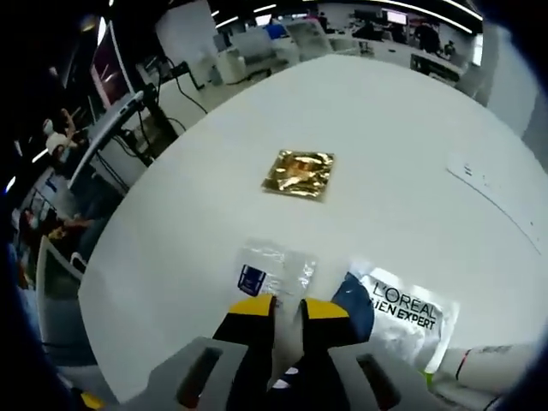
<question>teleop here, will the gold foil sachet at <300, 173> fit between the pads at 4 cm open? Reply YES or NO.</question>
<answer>NO.</answer>
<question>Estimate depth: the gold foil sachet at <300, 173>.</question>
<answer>It's 18.6 cm away.</answer>
